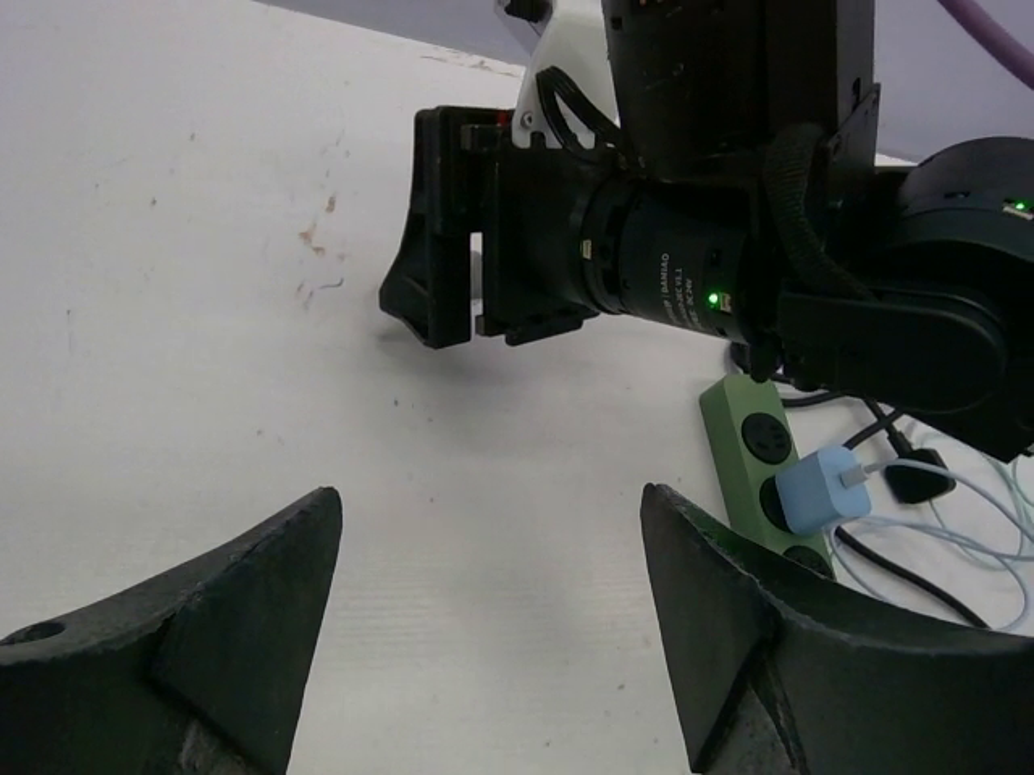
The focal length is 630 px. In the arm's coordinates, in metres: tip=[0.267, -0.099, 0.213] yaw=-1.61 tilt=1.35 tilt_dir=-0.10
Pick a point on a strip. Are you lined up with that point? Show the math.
Strip: pixel (755, 441)
Spot straight below the gripper: (396, 626)
Error right in the picture: about 0.215 m
Error up in the picture: about 0.117 m
Picture right, in the arm's axes = (cos(yaw), sin(yaw)) = (cos(-1.61), sin(-1.61)) = (-0.039, -0.999)
Picture up, in the arm's axes = (-sin(yaw), cos(yaw)) = (0.999, -0.039)
Move = error right * picture right + error up * picture up = 0.215 * (-0.039, -0.999) + 0.117 * (0.999, -0.039) = (0.108, -0.219) m
New position = tip + move = (0.267, -0.099) + (0.108, -0.219) = (0.375, -0.318) m
Length of the move = sqrt(0.108^2 + (-0.219)^2) = 0.244 m
Lined up (within 0.02 m)? 0.244 >= 0.02, so no
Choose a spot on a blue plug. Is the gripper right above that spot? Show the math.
Blue plug: pixel (823, 490)
Spot straight below the gripper: (396, 626)
Error right in the picture: about 0.225 m
Error up in the picture: about 0.073 m
Picture right, in the arm's axes = (cos(yaw), sin(yaw)) = (cos(-1.61), sin(-1.61)) = (-0.039, -0.999)
Picture up, in the arm's axes = (-sin(yaw), cos(yaw)) = (0.999, -0.039)
Move = error right * picture right + error up * picture up = 0.225 * (-0.039, -0.999) + 0.073 * (0.999, -0.039) = (0.064, -0.228) m
New position = tip + move = (0.267, -0.099) + (0.064, -0.228) = (0.331, -0.327) m
Length of the move = sqrt(0.064^2 + (-0.228)^2) = 0.237 m
Lined up (within 0.02 m)? 0.237 >= 0.02, so no
